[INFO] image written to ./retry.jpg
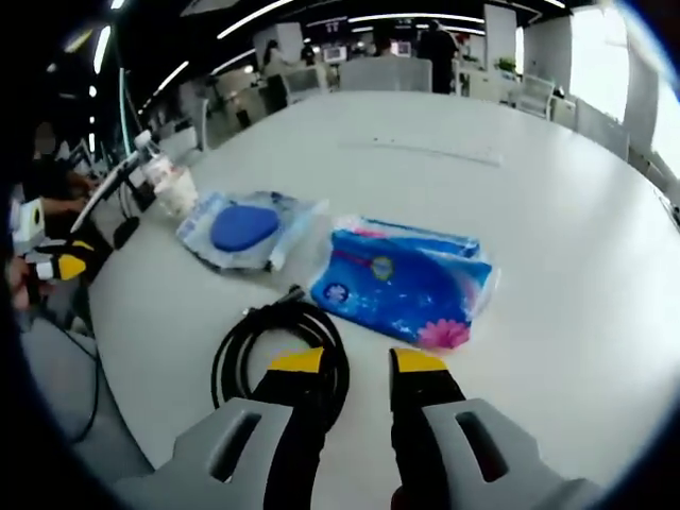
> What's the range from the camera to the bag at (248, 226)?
24.6 centimeters
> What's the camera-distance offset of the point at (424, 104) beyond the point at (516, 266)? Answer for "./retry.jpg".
39.3 centimeters
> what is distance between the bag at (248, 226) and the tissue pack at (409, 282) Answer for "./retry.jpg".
19.0 centimeters
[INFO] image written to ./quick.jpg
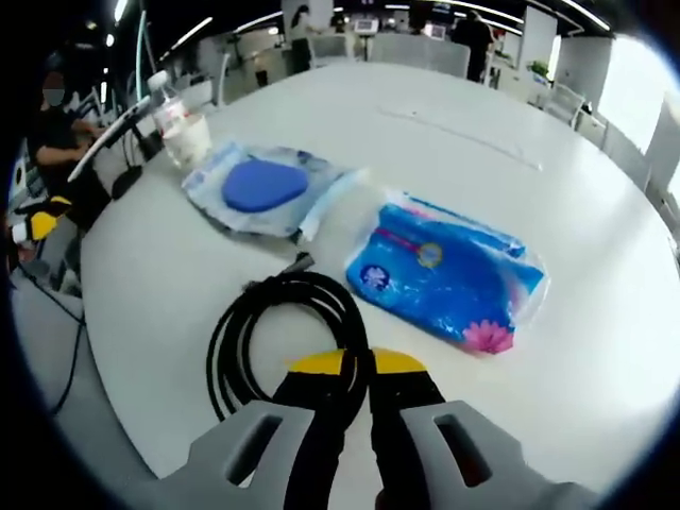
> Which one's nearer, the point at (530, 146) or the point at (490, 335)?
the point at (490, 335)
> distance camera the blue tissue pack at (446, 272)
14.8 centimeters
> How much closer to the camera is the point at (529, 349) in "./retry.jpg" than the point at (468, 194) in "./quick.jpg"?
8.6 centimeters
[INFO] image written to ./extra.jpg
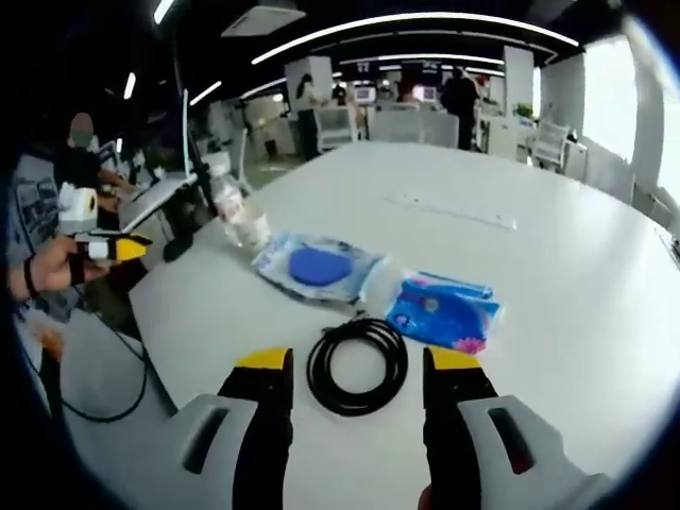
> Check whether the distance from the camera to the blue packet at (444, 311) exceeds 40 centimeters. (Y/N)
N
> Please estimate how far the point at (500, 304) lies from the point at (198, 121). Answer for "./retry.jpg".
174.8 centimeters
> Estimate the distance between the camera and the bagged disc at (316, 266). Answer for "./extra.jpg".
35.3 centimeters
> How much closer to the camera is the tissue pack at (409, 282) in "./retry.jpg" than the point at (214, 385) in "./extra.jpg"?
3.9 centimeters
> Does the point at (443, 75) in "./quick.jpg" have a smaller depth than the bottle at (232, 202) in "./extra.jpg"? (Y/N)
N
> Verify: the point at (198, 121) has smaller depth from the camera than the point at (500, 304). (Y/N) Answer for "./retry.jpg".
N
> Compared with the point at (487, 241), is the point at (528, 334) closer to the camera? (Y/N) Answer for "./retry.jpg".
Y
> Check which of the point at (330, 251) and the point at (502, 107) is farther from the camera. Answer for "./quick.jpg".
the point at (502, 107)
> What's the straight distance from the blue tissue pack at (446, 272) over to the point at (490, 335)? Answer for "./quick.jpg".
5.5 centimeters
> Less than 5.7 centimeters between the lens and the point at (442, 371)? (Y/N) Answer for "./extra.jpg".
N
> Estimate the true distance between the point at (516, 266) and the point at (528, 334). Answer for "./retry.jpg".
6.9 centimeters
